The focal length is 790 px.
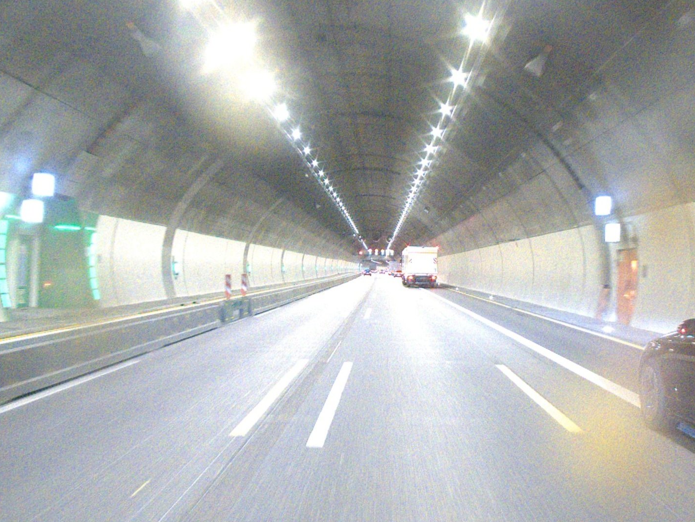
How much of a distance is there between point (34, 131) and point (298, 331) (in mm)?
7902

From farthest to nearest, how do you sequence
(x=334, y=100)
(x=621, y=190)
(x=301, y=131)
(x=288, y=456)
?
(x=301, y=131), (x=334, y=100), (x=621, y=190), (x=288, y=456)

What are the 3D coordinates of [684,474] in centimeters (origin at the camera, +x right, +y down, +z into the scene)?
(262, 158, 597)

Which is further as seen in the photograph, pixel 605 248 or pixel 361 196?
pixel 361 196

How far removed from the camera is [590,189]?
24521 mm

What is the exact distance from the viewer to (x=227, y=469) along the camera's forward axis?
6.24 meters

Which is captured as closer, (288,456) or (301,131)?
(288,456)

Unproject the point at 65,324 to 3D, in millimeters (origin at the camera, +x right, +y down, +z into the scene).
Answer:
(-7061, 1532, 20481)

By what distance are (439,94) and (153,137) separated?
1004cm

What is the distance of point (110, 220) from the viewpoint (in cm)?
2780

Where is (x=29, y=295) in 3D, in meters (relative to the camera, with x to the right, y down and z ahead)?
(-9.58, 1.01, 24.70)

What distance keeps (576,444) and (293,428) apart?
2678 millimetres

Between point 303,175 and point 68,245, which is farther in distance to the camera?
point 303,175

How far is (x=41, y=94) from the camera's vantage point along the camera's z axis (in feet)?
61.8

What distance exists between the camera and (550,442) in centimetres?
715

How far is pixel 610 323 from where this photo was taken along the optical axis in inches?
898

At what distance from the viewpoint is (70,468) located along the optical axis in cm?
625

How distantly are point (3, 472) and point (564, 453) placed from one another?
14.6 ft

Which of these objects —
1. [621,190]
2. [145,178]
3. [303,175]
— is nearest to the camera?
[621,190]

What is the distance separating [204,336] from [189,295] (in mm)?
20788

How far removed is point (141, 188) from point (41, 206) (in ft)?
26.3

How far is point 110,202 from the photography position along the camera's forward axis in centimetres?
2719

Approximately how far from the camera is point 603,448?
688 cm
